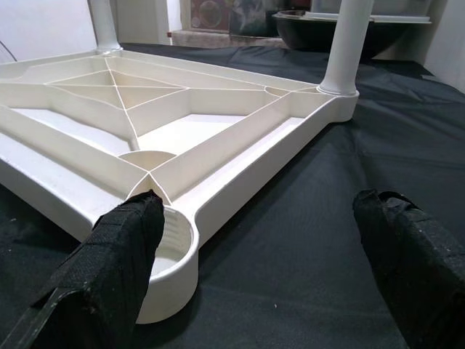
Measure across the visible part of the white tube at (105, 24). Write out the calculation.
Real size: about 4.0 cm
Edges: (93, 26), (113, 23)
Apparent size = sqrt((113 - 93)^2 + (26 - 23)^2) = 20 px
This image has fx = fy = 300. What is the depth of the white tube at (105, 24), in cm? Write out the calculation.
Depth = focal length * real size / apparent size = 300 * 4.0 / 20 = 60.0 cm
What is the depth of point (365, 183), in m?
0.268
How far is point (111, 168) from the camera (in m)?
0.227
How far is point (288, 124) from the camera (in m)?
0.378
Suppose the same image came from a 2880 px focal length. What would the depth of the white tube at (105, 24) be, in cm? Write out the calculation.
Depth = focal length * real size / apparent size = 2880 * 4.0 / 20 = 576.0 cm
